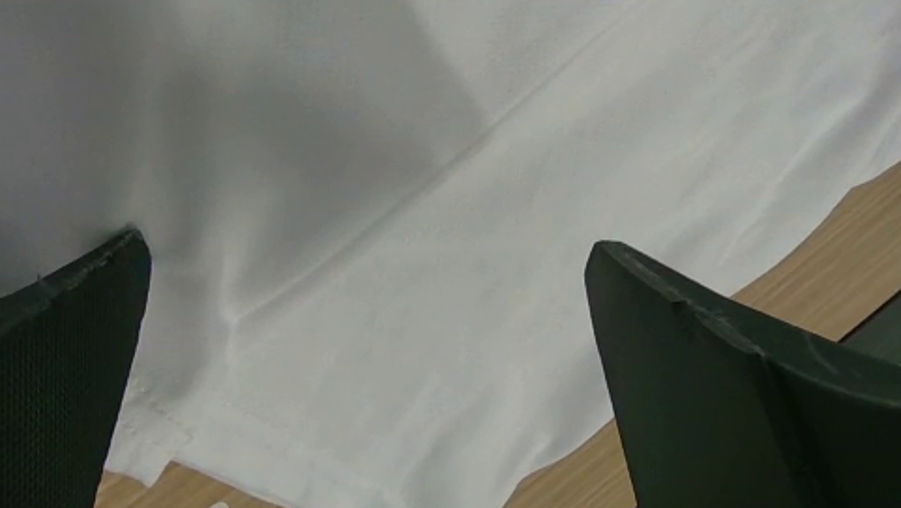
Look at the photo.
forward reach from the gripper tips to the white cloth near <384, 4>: 0.04 m
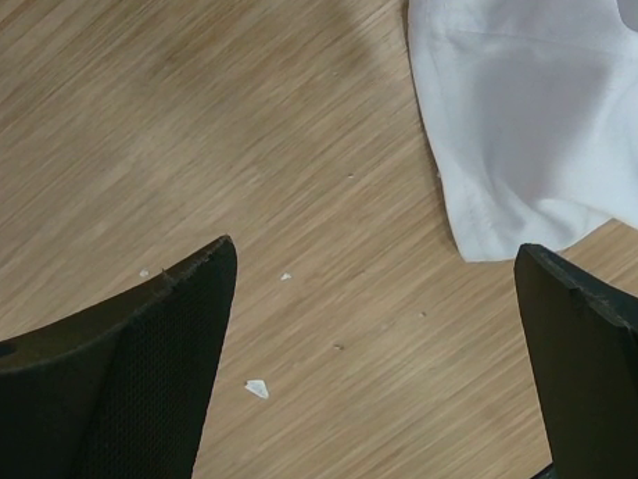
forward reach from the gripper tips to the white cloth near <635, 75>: 0.05 m
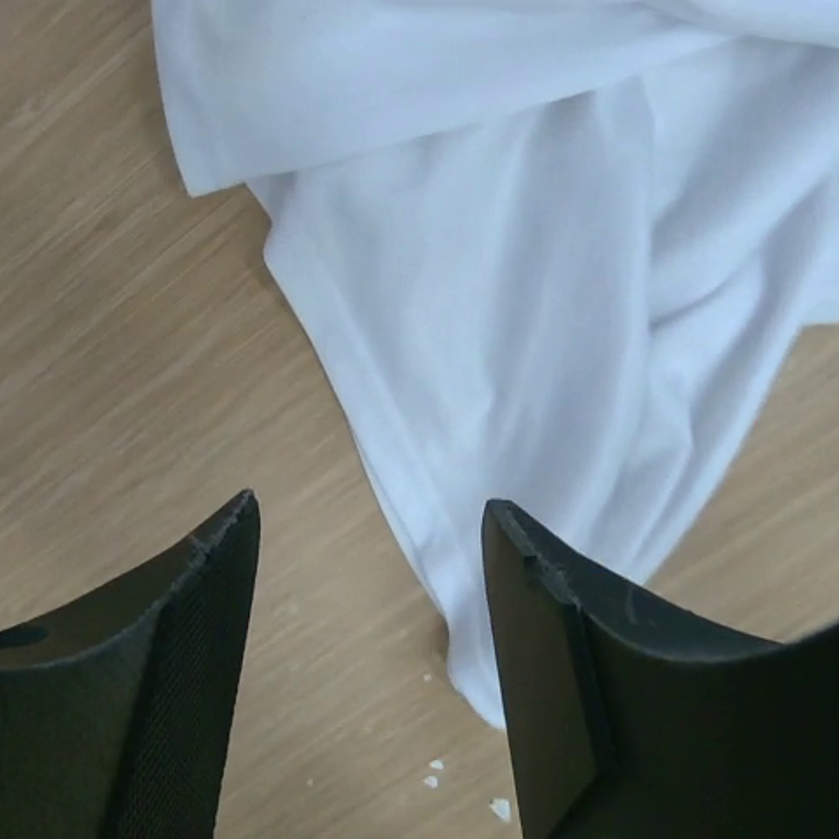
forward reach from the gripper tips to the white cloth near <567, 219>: 0.15 m
